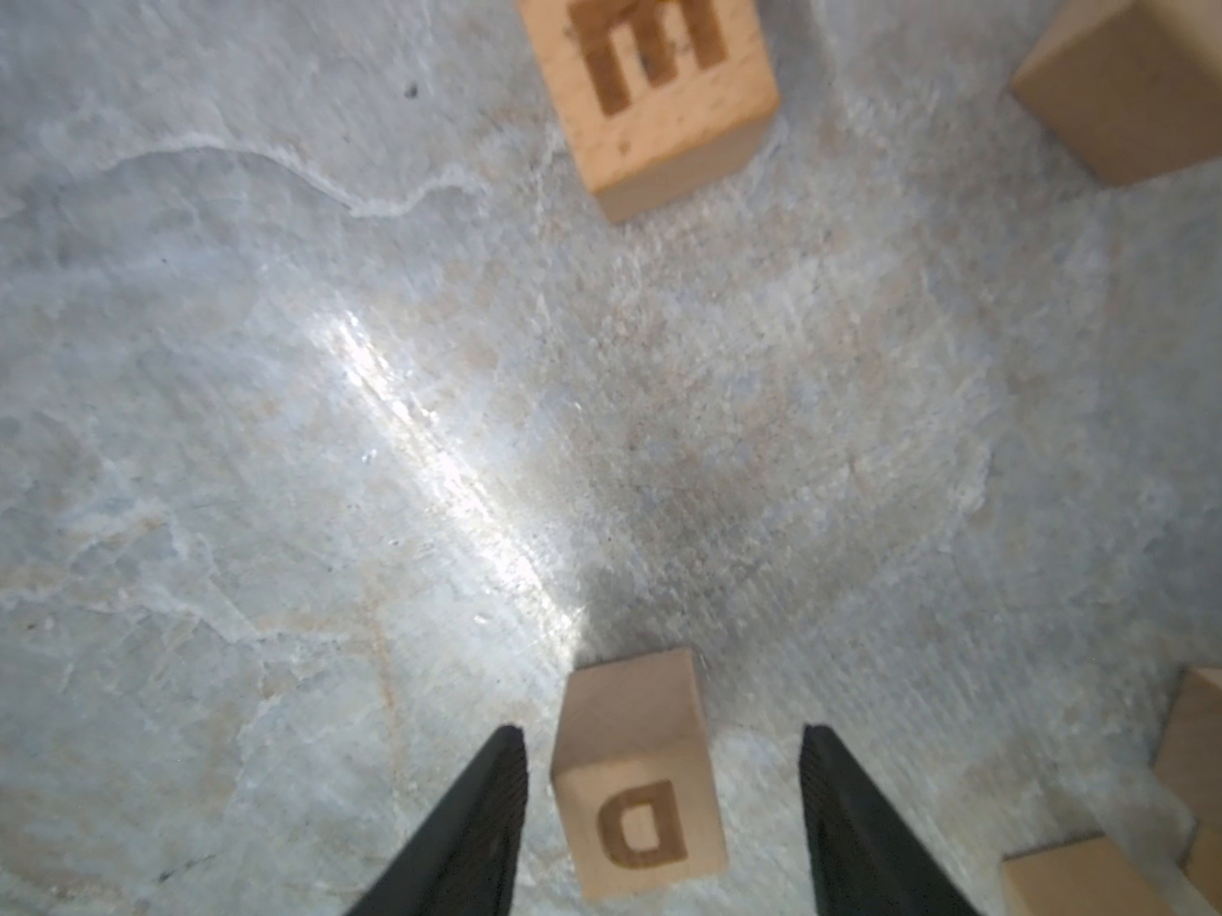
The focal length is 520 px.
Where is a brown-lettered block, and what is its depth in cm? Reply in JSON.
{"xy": [630, 757], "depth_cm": 9.0}
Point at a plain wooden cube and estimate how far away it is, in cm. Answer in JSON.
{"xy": [1161, 84], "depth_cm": 7.7}
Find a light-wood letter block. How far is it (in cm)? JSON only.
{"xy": [1069, 882], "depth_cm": 13.0}
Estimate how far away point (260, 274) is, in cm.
10.4
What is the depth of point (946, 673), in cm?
12.6
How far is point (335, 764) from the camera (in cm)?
13.1
